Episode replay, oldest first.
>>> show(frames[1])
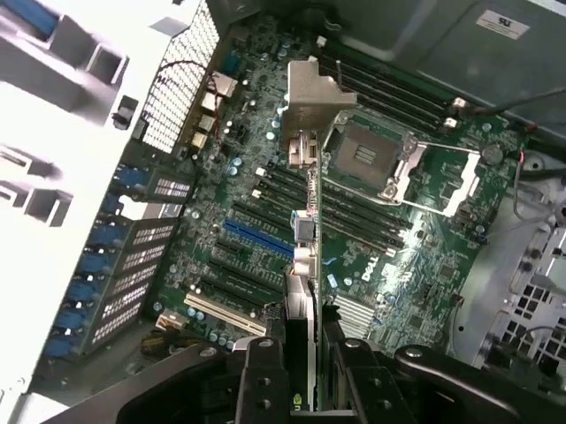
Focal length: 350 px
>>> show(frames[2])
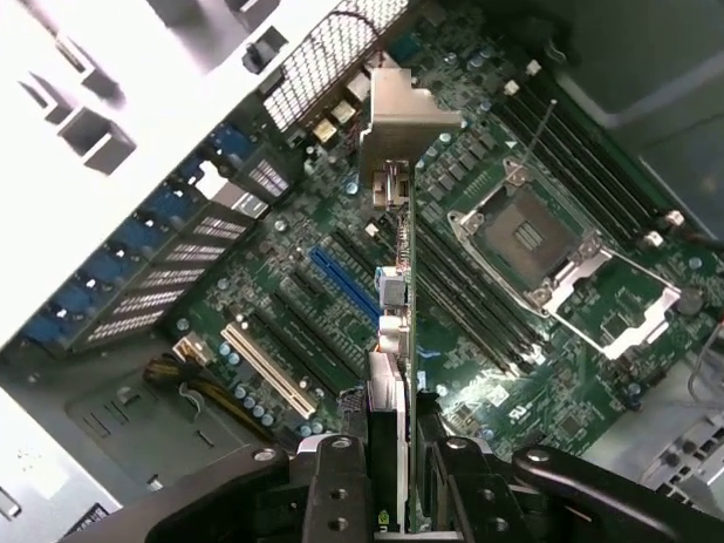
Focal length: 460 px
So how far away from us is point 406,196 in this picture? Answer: Point 406,196 is at a depth of 0.146 m.
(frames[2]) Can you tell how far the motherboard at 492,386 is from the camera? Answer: From where the picture was taken, the motherboard at 492,386 is about 0.332 m away.
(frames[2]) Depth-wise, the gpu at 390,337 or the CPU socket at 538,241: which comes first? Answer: Between the CPU socket at 538,241 and the gpu at 390,337, the nearer to the camera turns out to be the gpu.
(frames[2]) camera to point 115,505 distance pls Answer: Point 115,505 lies at roughly 0.189 m from the camera.
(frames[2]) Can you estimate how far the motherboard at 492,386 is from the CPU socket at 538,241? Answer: Measured point to point, the CPU socket at 538,241 and the motherboard at 492,386 are 0.110 m apart.
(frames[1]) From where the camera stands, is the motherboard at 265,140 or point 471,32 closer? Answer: The motherboard at 265,140 and point 471,32 differ in depth, and the closer of them is point 471,32.
